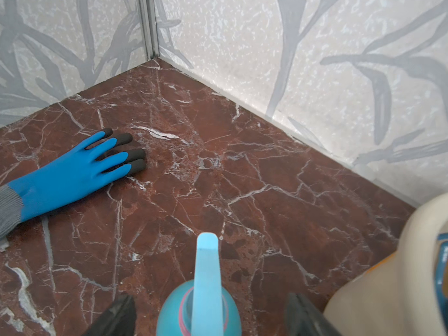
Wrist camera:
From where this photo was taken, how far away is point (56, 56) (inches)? about 18 inches
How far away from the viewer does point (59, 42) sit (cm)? about 46 centimeters
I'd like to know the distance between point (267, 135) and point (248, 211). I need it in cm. about 18 centimeters
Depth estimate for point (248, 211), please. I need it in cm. about 35 centimeters
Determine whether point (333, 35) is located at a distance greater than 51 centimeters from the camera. nope
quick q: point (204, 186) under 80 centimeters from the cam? yep
